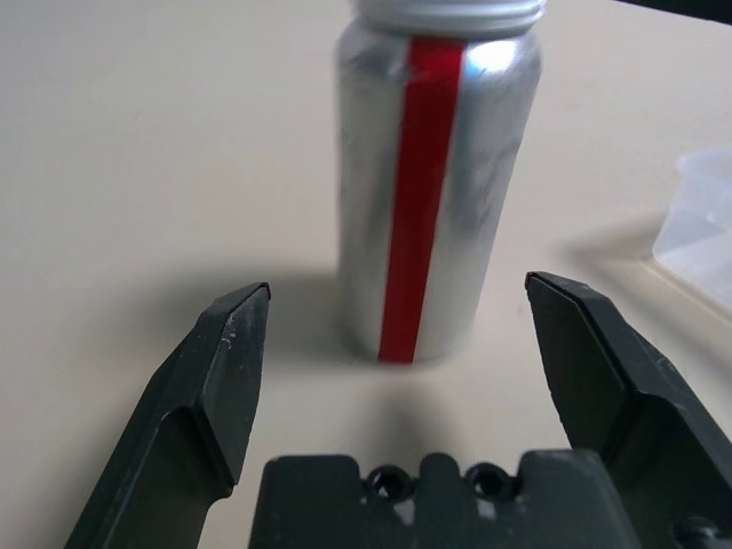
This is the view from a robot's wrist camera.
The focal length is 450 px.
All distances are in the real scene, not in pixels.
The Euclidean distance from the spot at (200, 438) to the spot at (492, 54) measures 92mm.
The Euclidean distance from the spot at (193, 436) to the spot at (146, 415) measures 9mm.
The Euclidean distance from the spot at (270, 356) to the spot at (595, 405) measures 101mm.
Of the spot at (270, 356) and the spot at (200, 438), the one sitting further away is the spot at (270, 356).
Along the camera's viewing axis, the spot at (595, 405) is 86mm out.
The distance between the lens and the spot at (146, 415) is 74mm.
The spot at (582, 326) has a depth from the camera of 93mm.
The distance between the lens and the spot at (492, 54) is 90mm.
